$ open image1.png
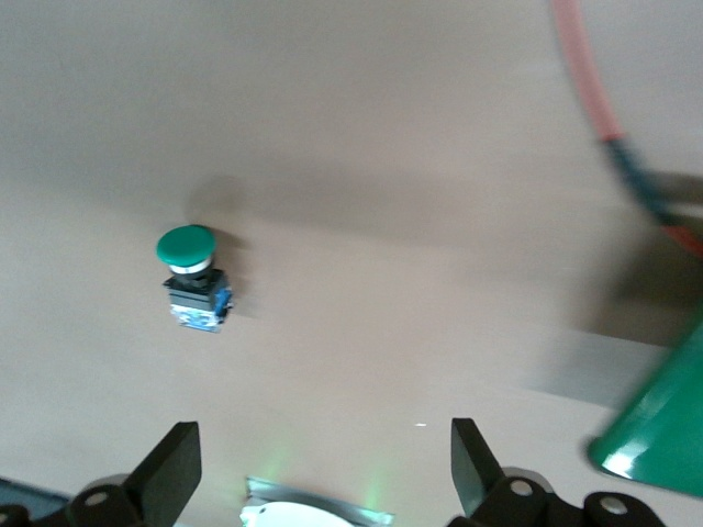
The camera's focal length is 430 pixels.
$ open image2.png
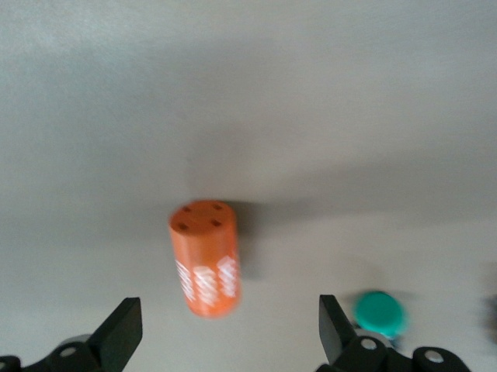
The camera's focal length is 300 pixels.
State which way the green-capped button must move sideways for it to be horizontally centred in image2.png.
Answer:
Left.
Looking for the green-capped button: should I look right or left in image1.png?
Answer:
Left.
